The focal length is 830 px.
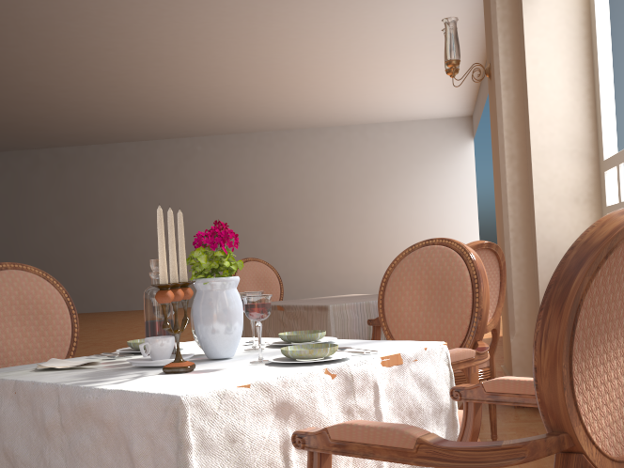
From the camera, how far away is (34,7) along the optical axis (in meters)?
9.83

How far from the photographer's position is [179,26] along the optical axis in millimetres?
10849

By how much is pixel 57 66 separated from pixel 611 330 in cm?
1234

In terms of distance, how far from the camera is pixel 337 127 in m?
19.3

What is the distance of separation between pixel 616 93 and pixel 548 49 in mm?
616

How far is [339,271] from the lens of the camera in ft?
63.1

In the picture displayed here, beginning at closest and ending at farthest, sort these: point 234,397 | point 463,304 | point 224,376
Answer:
point 234,397
point 224,376
point 463,304

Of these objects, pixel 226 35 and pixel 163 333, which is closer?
pixel 163 333

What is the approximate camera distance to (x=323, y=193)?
19.3m

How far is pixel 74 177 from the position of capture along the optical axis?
20239mm

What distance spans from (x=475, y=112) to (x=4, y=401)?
16755 mm

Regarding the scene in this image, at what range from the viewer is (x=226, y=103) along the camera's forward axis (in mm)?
16040

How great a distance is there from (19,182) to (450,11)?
43.4 feet

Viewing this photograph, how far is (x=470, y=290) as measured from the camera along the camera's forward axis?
2417 millimetres

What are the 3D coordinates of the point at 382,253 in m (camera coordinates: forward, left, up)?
(19.10, -1.63, -0.44)

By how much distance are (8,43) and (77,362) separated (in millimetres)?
10421

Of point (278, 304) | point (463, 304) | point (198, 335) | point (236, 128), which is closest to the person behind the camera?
point (198, 335)

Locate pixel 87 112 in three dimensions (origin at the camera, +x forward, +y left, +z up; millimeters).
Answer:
(16176, 4273, 2318)

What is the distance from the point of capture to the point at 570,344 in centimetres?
113

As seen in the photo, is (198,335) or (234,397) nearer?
(234,397)

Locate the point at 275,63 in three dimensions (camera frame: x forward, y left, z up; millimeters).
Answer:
(13044, 556, 2641)

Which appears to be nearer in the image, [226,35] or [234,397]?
[234,397]

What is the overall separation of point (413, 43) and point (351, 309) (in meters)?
9.04
